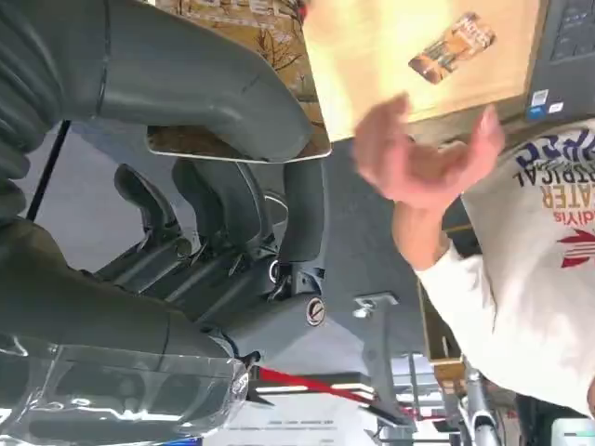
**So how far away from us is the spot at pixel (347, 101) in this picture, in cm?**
Looks like 51.4 centimeters.

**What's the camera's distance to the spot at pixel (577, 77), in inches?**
I'd say 18.3 inches.

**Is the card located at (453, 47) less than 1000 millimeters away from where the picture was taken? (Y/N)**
Y

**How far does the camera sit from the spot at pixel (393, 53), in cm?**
The camera is 45.2 centimeters from the spot at pixel (393, 53).

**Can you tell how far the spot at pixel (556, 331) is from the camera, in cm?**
It's roughly 64.6 centimeters from the lens.

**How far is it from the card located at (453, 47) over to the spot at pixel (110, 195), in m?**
Best guess: 1.778 meters.

